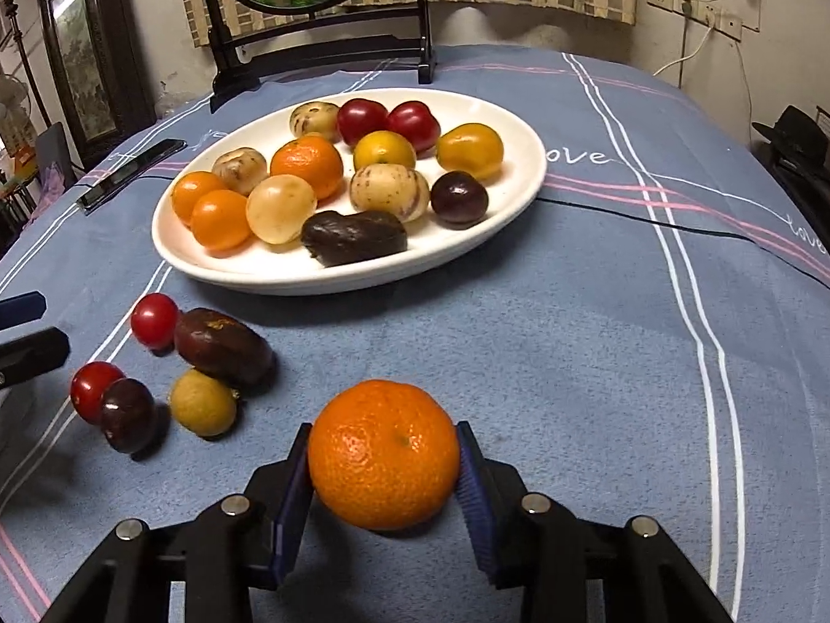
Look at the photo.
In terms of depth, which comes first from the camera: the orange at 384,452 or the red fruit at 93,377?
I'd say the orange.
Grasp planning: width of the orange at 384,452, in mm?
That'd be about 41 mm.
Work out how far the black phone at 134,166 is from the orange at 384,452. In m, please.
Looks like 0.479 m.
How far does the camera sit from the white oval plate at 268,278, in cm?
Roughly 14.1 cm from the viewpoint.
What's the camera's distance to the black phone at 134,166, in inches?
Estimated at 14.2 in.
